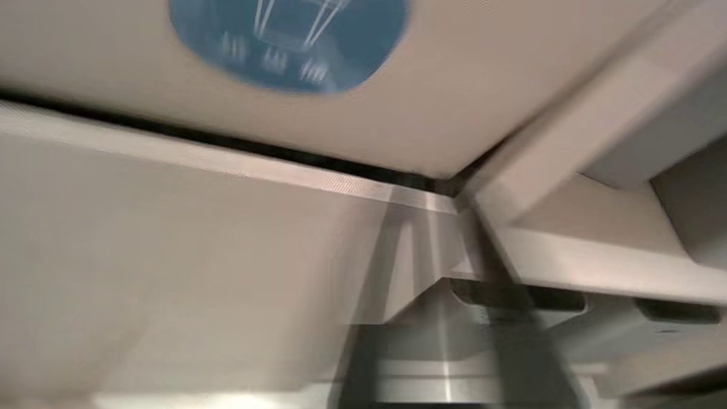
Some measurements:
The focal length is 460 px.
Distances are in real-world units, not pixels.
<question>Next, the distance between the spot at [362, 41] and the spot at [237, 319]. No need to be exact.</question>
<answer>335 mm</answer>
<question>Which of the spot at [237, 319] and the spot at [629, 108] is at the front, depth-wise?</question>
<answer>The closer one is the spot at [629, 108].</answer>
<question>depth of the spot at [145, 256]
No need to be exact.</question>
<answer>The depth is 330 mm.</answer>
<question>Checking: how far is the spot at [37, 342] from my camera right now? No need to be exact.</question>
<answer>Somewhere near 450 mm.</answer>
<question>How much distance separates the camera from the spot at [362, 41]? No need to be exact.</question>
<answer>Roughly 202 mm from the viewpoint.</answer>
